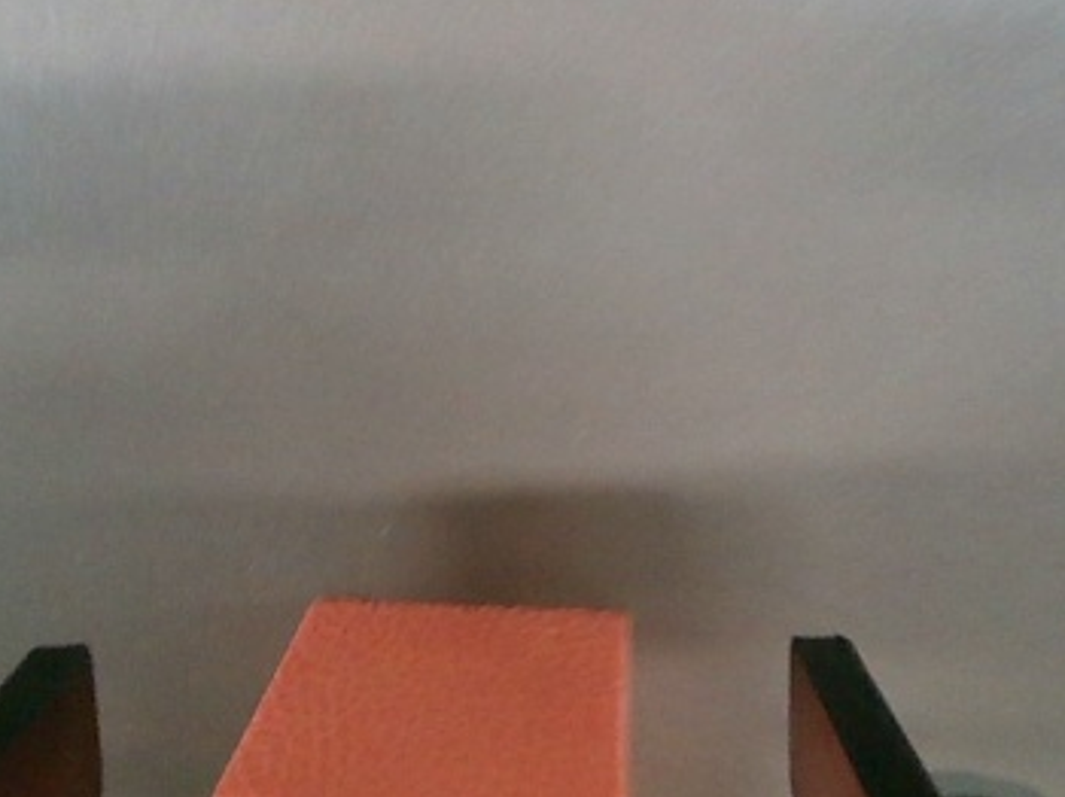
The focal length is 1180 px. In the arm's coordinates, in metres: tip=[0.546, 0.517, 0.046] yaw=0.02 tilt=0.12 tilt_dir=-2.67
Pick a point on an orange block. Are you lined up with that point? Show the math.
Orange block: at (433, 771)
Where the gripper would land: (504, 478)
Offset right in the picture ~ -0.003 m
Offset up in the picture ~ -0.021 m
Picture right, in the arm's axes = (cos(yaw), sin(yaw)) = (cos(0.02), sin(0.02)) = (1.000, 0.020)
Picture up, in the arm's axes = (-sin(yaw), cos(yaw)) = (-0.020, 1.000)
Move = offset right * picture right + offset up * picture up = -0.003 * (1.000, 0.020) + (-0.021) * (-0.020, 1.000) = (-0.003, -0.021) m
Goal = tip + move = (0.546, 0.517) + (-0.003, -0.021) = (0.543, 0.496) m
Distance to move = sqrt((-0.003)**2 + (-0.021)**2) = 0.021 m
Lined up (within 0.02 m)? 0.021 >= 0.02, so no
